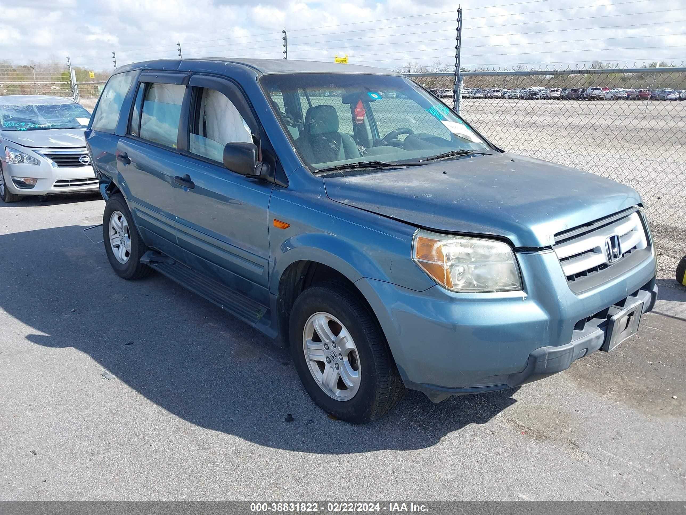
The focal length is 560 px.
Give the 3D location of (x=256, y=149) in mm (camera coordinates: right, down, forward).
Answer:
(-520, -650, 3350)

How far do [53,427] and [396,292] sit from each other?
2.14 m

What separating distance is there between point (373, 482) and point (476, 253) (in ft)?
3.98

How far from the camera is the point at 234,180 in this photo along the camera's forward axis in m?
3.66

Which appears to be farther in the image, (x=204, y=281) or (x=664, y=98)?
(x=664, y=98)

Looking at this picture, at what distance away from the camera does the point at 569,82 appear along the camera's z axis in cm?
698

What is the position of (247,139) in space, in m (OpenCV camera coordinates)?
(-0.63, -0.78, 3.68)

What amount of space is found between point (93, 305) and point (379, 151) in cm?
295

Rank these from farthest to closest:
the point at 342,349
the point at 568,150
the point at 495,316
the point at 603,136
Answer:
the point at 603,136 → the point at 568,150 → the point at 342,349 → the point at 495,316

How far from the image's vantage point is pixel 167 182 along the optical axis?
4.36 meters

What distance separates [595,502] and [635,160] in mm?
10522

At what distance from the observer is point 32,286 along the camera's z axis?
17.7 ft

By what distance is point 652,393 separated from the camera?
3.46 metres

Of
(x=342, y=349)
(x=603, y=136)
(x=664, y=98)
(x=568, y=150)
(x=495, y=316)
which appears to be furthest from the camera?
(x=603, y=136)

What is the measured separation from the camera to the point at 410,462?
286 centimetres

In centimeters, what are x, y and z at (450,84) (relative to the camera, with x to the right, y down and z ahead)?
(201, -322, 1037)

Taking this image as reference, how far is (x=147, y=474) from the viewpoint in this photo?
2779 mm

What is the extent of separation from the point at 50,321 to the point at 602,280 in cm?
415

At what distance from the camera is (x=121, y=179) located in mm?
5176

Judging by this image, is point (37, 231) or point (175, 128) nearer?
point (175, 128)

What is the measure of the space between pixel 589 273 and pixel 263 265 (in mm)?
1894

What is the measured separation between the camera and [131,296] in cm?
514

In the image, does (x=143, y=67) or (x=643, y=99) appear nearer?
(x=143, y=67)
